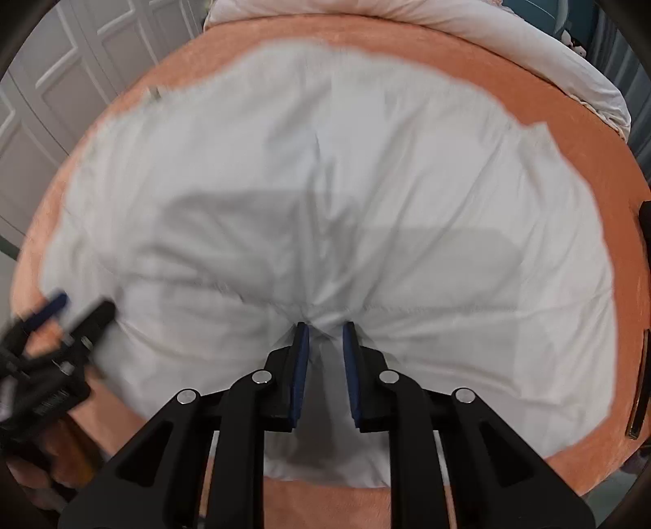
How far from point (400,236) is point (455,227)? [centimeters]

About 3.5 centimeters.

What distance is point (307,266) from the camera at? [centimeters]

About 11.9 centimeters.

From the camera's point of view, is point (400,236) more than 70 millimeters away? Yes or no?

Yes.

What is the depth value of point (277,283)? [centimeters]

About 11.8 centimeters.

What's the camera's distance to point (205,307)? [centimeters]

About 11.7 centimeters.

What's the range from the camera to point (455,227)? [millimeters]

About 125 millimeters.

